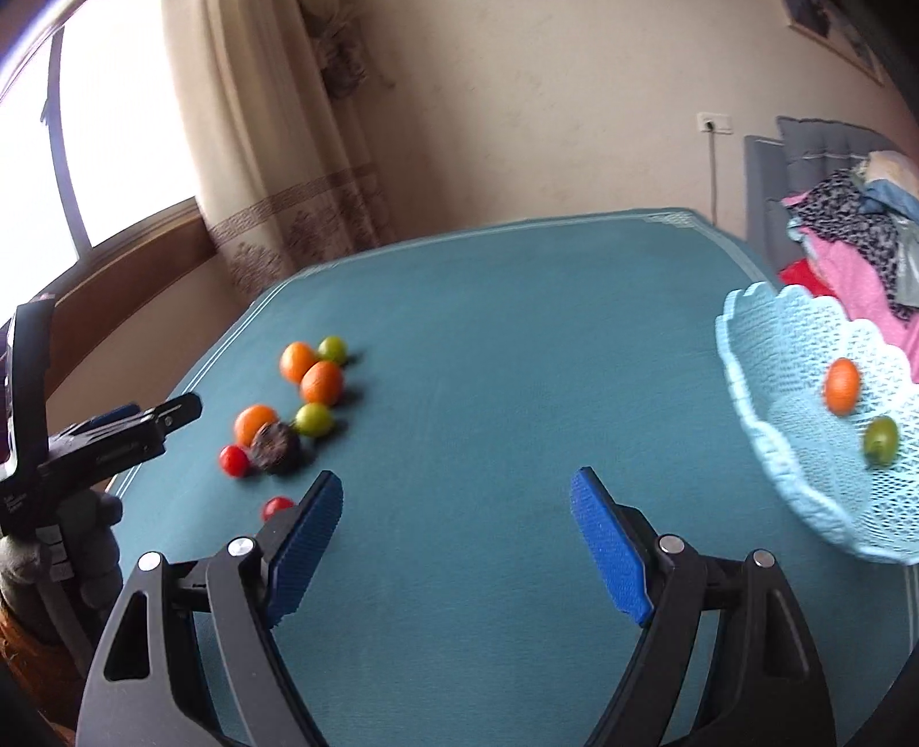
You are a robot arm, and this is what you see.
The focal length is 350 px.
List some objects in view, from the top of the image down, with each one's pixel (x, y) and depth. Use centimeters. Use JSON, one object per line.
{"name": "green fruit", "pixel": [333, 349], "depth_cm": 32.3}
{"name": "orange fruit", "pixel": [298, 357], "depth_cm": 30.7}
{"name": "orange fruit", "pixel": [323, 383], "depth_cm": 27.1}
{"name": "green fruit", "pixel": [312, 420], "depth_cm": 25.2}
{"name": "orange fruit", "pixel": [248, 421], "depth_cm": 25.2}
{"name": "red cherry tomato", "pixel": [233, 460], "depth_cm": 23.5}
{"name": "red cherry tomato", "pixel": [277, 504], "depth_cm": 18.9}

